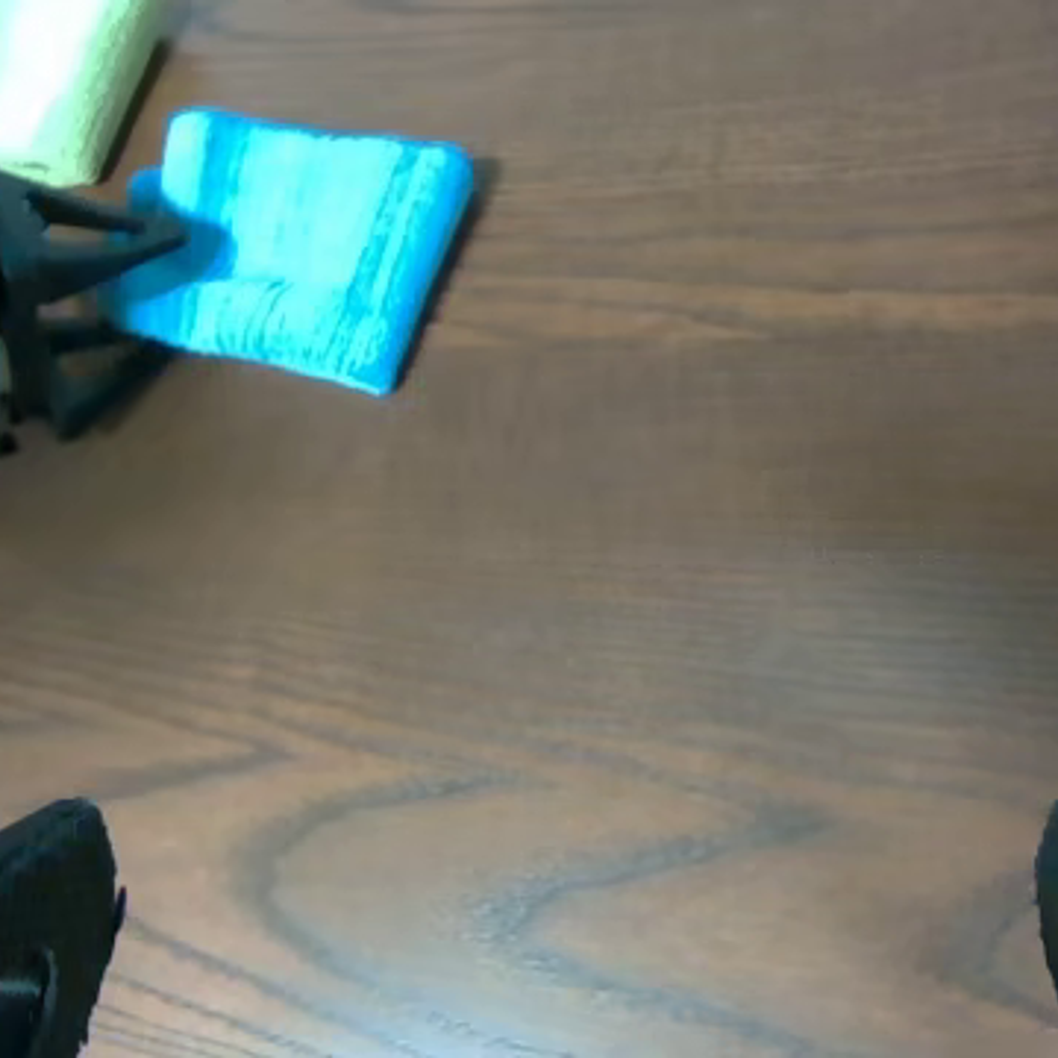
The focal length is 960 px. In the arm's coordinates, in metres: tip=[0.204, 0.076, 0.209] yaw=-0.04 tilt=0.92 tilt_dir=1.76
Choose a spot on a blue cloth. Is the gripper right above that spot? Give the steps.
Blue cloth: pixel (321, 210)
Spot straight below the gripper: (770, 956)
Error right in the image ~ -0.164 m
Error up in the image ~ 0.303 m
Image right, in the arm's axes = (cos(yaw), sin(yaw)) = (cos(-0.04), sin(-0.04)) = (0.999, -0.040)
Image up, in the arm's axes = (-sin(yaw), cos(yaw)) = (0.040, 0.999)
Move = error right * image right + error up * image up = -0.164 * (0.999, -0.040) + 0.303 * (0.040, 0.999) = (-0.152, 0.309) m
New position = tip + move = (0.204, 0.076) + (-0.152, 0.309) = (0.052, 0.385) m
Length of the move = sqrt((-0.152)**2 + 0.309**2) = 0.344 m
Lined up (within 0.02 m)? 0.344 >= 0.02, so no
